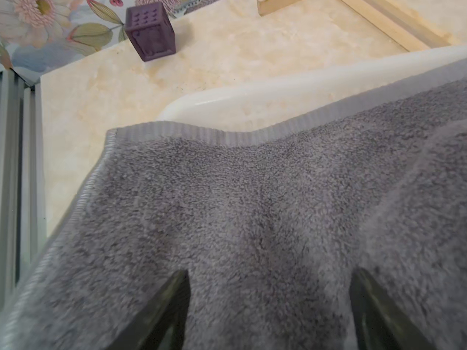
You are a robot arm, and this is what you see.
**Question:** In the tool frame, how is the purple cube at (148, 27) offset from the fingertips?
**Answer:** Left: 0.181 m, up: 0.072 m, forward: 0.334 m.

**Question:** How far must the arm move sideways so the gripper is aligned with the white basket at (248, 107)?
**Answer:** Left: 0.018 m.

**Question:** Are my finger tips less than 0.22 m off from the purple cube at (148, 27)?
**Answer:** No.

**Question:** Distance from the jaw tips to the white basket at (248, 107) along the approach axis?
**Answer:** Around 0.132 m.

